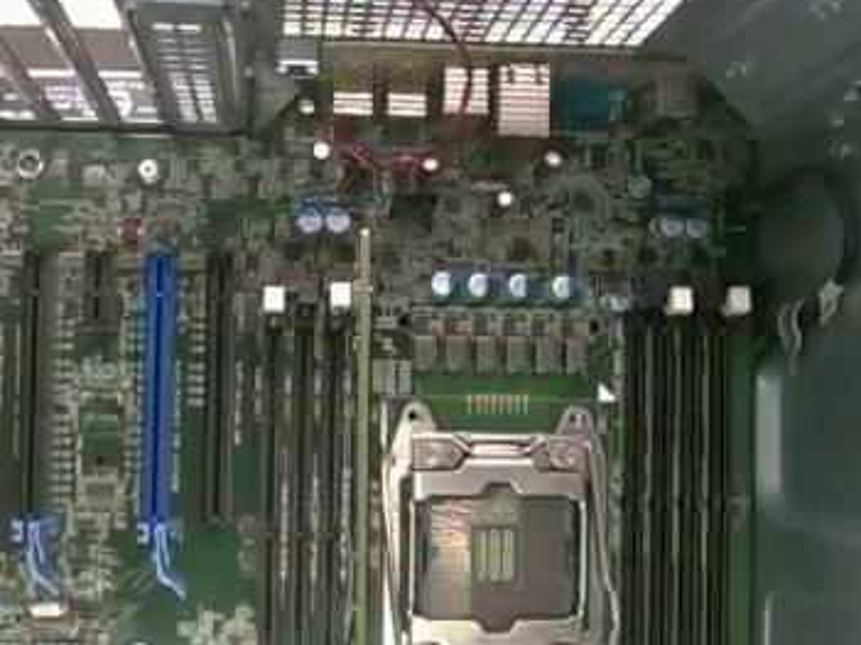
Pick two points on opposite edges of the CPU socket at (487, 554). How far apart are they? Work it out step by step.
Actual size ~ 7.6 cm
Endpoints: (386, 554), (607, 554)
Size in the image = 607 - 386 = 221 px
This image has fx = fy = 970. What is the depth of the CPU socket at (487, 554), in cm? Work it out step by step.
Depth = focal length * actual size / size in the image = 970 * 7.6 / 221 = 33.4 cm
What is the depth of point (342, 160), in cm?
33.2
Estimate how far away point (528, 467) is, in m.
0.326
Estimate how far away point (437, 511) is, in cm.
32.7
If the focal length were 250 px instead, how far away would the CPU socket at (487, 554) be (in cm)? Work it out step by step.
Depth = focal length * actual size / size in the image = 250 * 7.6 / 221 = 8.6 cm
